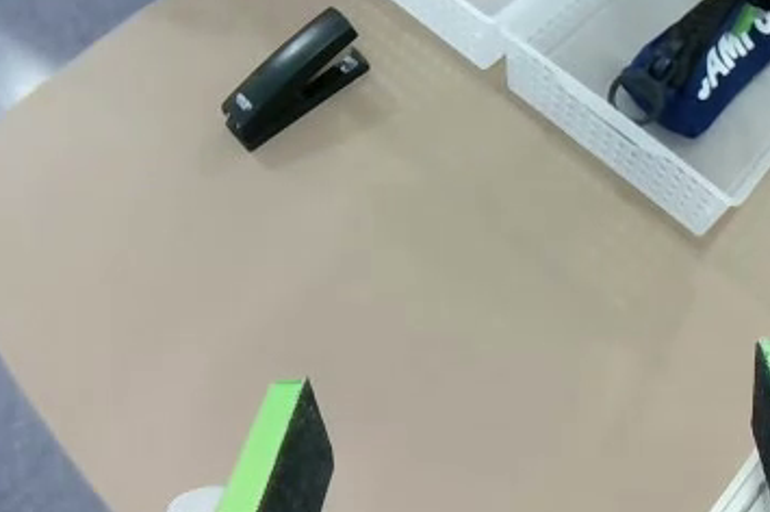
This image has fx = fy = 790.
the stapler max extent = 119 mm.
Euclidean distance the stapler at pixel (298, 77) to the tan table at pixel (432, 322) = 202 mm.
